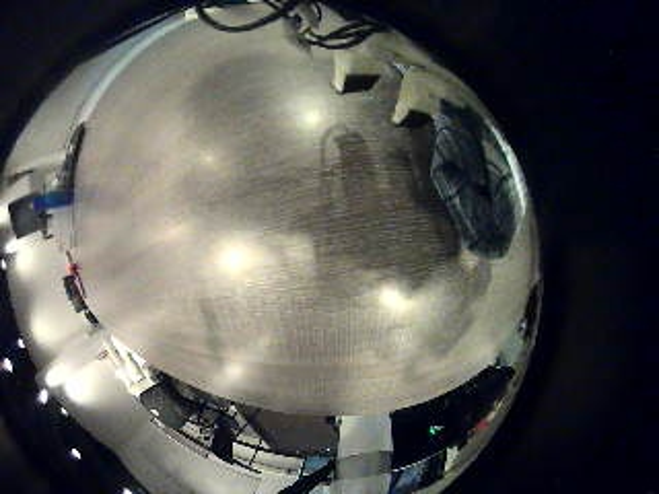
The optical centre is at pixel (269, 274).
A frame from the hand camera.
The camera is separated from the surface at (328, 375) by 113 mm.
The surface at (134, 252) and the surface at (402, 338) sit about 277 mm from each other.
The photo places the surface at (402, 338) at a depth of 83 mm.
Going straight from the surface at (396, 237) to the surface at (206, 268) covers 130 mm.
The surface at (396, 237) is at a depth of 69 mm.
Comparing the surface at (134, 252) and the surface at (320, 231), the more distant object is the surface at (134, 252).
Looking through the camera, the surface at (206, 268) is about 117 mm away.
